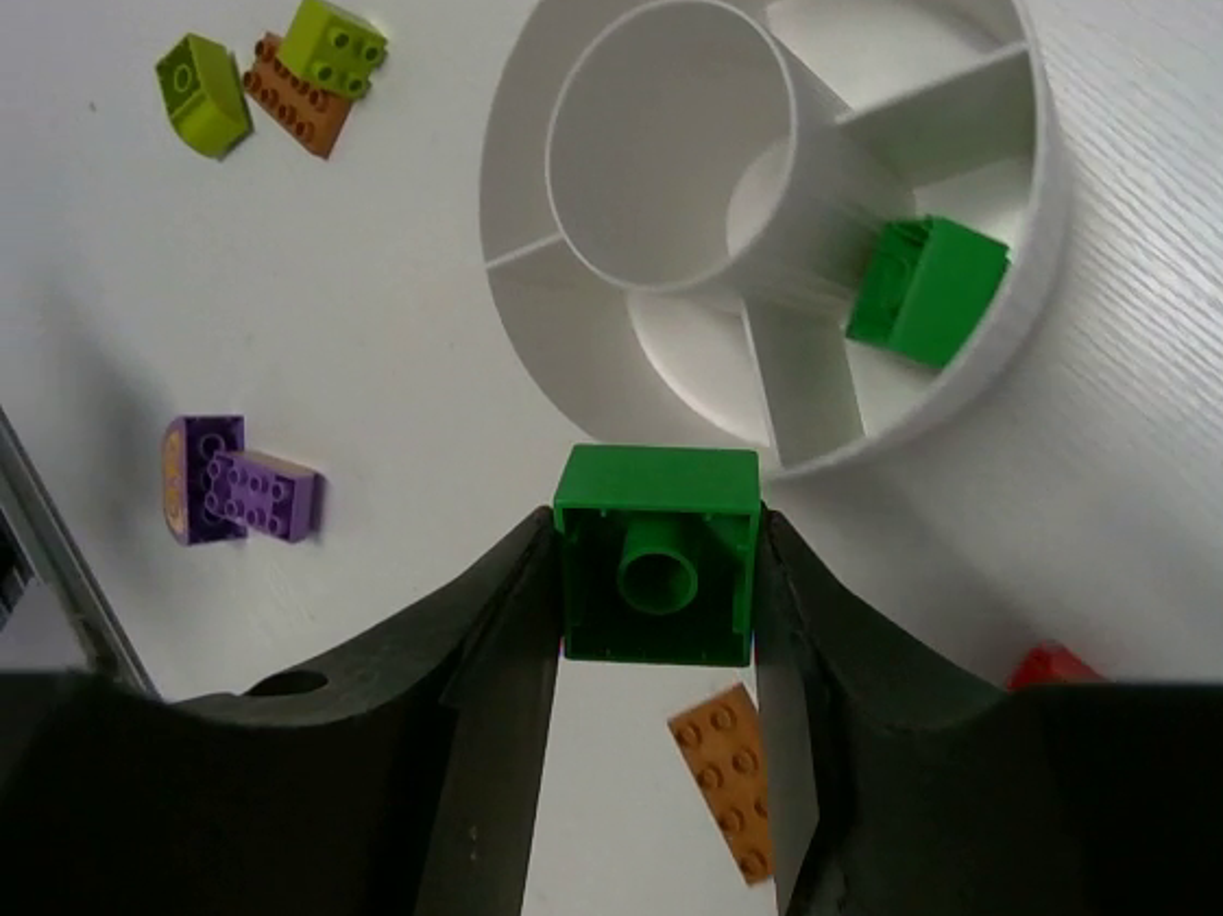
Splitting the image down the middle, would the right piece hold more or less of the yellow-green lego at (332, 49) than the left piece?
Less.
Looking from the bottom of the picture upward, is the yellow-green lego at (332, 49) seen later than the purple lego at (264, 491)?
Yes.
